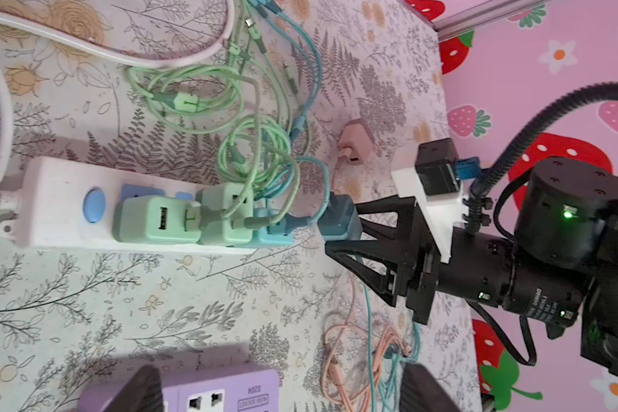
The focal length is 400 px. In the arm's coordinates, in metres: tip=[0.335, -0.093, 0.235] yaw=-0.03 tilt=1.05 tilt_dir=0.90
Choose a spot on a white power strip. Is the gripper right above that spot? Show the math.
White power strip: at (71, 193)
Going straight down, the gripper lands at: (24, 322)
Offset right in the image ≈ 0.006 m
Offset up in the image ≈ 0.070 m
Image right, in the arm's axes = (cos(yaw), sin(yaw)) = (cos(-0.03), sin(-0.03)) = (1.000, -0.030)
Image up, in the arm's axes = (-sin(yaw), cos(yaw)) = (0.030, 1.000)
Move = offset right × image right + offset up × image up = 0.006 × (1.000, -0.030) + 0.070 × (0.030, 1.000) = (0.008, 0.070) m
Goal = tip + move = (0.335, -0.093) + (0.008, 0.070) = (0.343, -0.023) m
Distance to move = √(0.008² + 0.070²) = 0.070 m
Lined up (within 0.02 m)? 0.070 ≥ 0.02, so no
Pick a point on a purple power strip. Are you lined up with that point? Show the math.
Purple power strip: at (223, 411)
Going straight down, the gripper lands at: (24, 322)
Offset right in the image ≈ 0.131 m
Offset up in the image ≈ -0.064 m
Image right, in the arm's axes = (cos(yaw), sin(yaw)) = (cos(-0.03), sin(-0.03)) = (1.000, -0.030)
Image up, in the arm's axes = (-sin(yaw), cos(yaw)) = (0.030, 1.000)
Move = offset right × image right + offset up × image up = 0.131 × (1.000, -0.030) + (-0.064) × (0.030, 1.000) = (0.129, -0.068) m
Goal = tip + move = (0.335, -0.093) + (0.129, -0.068) = (0.464, -0.161) m
Distance to move = √(0.129² + (-0.068)²) = 0.146 m
Lined up (within 0.02 m)? 0.146 ≥ 0.02, so no
